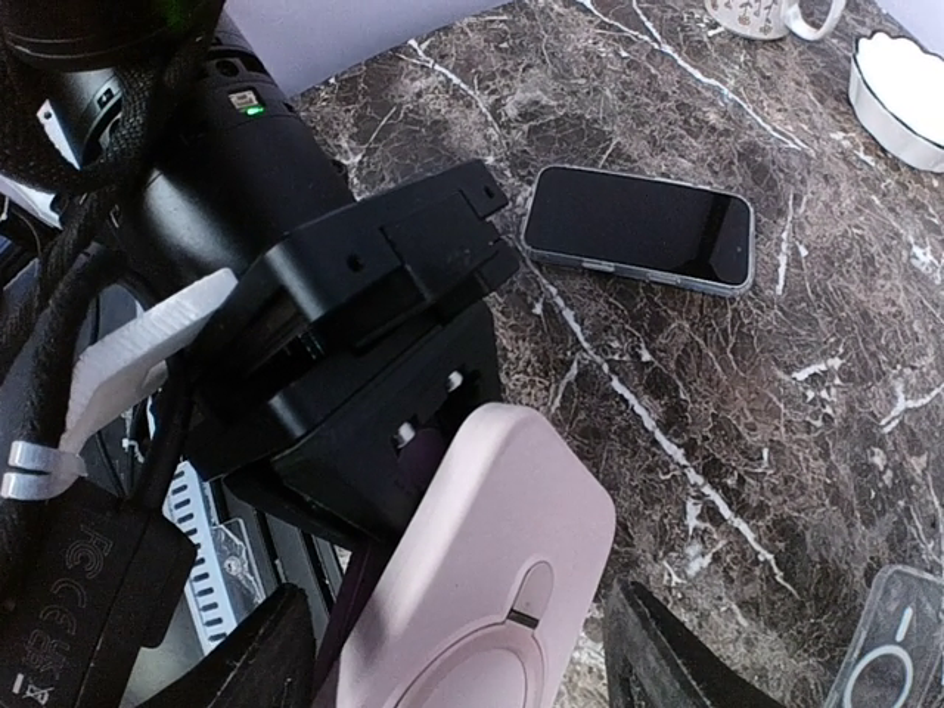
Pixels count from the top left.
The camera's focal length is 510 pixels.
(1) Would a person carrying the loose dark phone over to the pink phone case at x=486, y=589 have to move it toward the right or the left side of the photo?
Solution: left
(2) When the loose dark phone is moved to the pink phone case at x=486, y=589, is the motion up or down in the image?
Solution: down
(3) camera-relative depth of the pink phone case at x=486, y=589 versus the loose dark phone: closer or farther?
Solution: closer
